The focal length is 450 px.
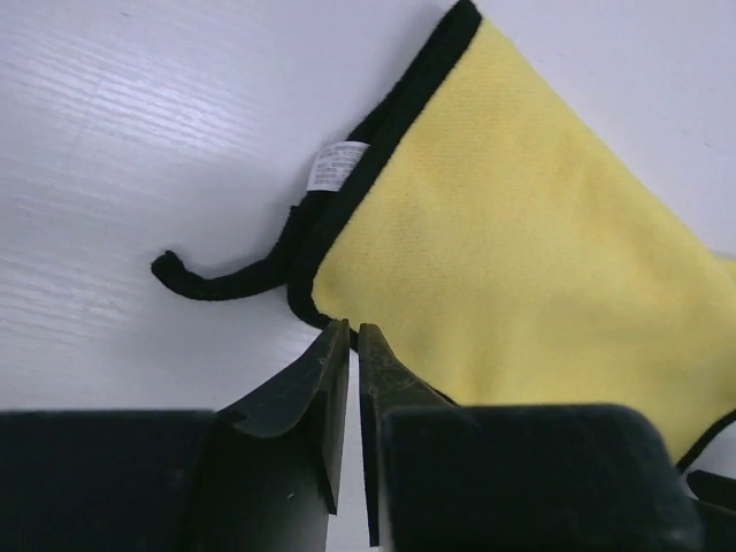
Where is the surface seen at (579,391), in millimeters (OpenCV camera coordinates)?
(114, 60, 245)

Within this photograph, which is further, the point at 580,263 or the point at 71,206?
the point at 580,263

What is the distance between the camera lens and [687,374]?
0.887 feet

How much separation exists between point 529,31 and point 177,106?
0.489 feet

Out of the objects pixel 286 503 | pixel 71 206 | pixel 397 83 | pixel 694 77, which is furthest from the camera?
pixel 694 77

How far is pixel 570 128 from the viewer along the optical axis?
19.0cm

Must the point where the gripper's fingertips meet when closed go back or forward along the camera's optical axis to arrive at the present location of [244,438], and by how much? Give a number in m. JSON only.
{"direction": "back", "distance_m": 0.106}

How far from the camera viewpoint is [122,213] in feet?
0.517

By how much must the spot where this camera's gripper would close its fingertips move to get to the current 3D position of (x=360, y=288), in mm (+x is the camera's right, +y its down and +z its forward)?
(2, -14, 25)

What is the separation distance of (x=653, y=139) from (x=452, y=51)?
5.15 inches

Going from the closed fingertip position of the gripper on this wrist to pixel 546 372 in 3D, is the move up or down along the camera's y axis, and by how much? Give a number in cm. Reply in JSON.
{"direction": "down", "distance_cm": 3.0}

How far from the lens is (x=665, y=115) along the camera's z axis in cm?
22.7

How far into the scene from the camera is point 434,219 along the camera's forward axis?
0.177 metres

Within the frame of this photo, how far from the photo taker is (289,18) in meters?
0.162

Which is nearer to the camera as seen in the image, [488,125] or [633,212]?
[488,125]

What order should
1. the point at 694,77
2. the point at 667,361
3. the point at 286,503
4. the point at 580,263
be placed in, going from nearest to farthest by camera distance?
the point at 286,503 < the point at 580,263 < the point at 694,77 < the point at 667,361

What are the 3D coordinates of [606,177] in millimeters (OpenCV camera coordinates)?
(105, -47, 199)

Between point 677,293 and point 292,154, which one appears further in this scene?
point 677,293

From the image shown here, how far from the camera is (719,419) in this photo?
0.289 metres

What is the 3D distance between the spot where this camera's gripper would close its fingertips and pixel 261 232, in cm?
5.7

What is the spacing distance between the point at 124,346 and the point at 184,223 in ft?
0.169

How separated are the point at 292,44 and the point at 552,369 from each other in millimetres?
195

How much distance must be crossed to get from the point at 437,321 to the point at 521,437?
0.521 feet

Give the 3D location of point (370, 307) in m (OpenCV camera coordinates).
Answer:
(0.000, 0.010, 0.179)

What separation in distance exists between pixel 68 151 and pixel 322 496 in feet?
0.449

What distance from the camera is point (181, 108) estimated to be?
0.157 metres

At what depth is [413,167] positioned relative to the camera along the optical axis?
0.570 feet
